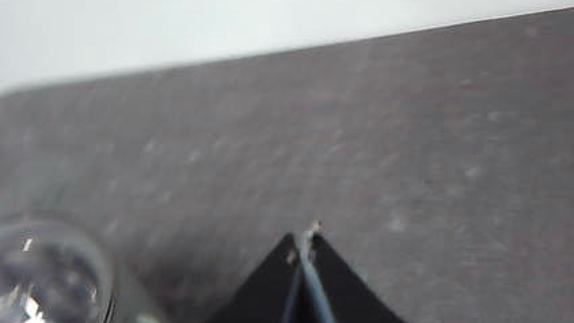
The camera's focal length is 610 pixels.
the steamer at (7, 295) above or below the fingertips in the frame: below
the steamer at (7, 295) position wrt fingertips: left: 0.24 m, down: 0.23 m, forward: 0.30 m
